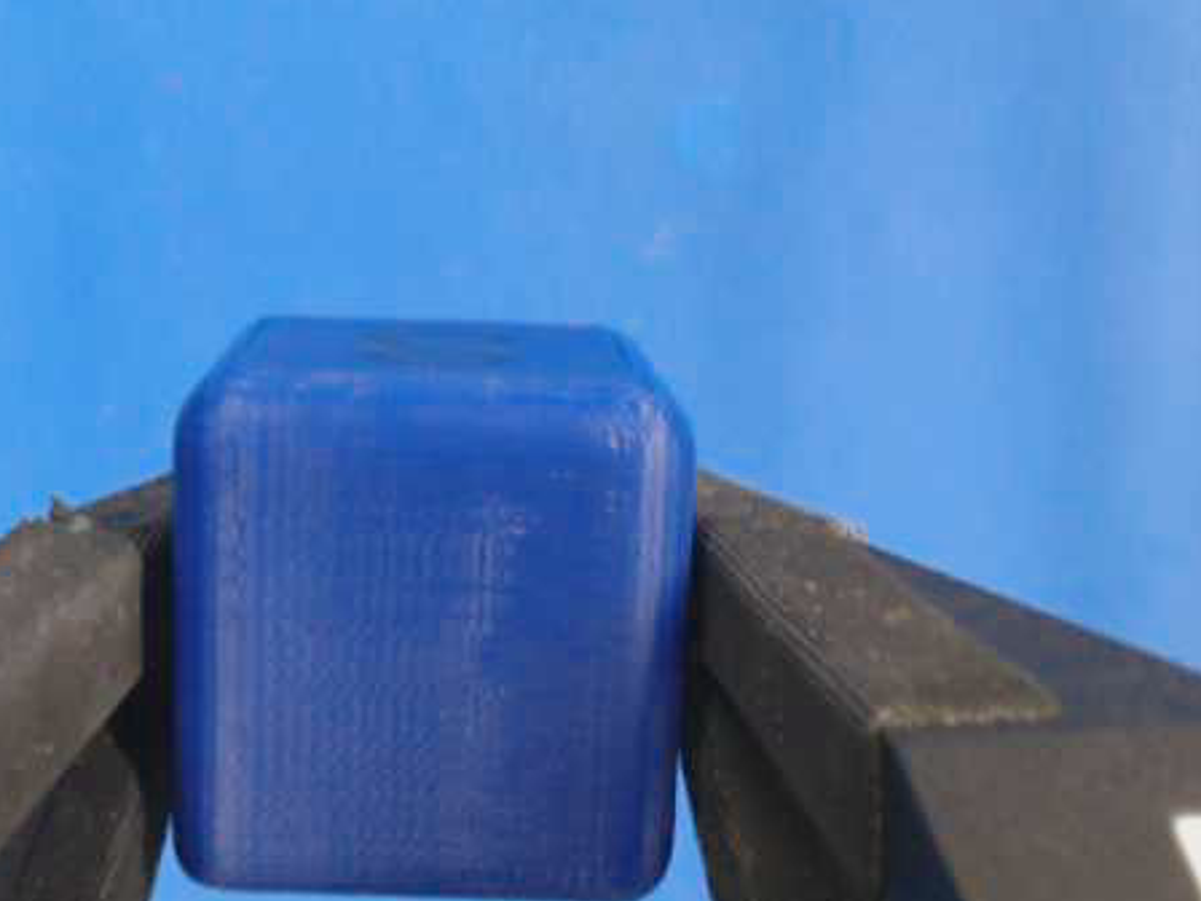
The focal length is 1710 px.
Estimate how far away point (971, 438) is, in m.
0.309
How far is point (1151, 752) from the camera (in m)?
0.090
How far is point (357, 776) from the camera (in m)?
0.124
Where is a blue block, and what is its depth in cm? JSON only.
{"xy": [427, 610], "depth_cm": 12.2}
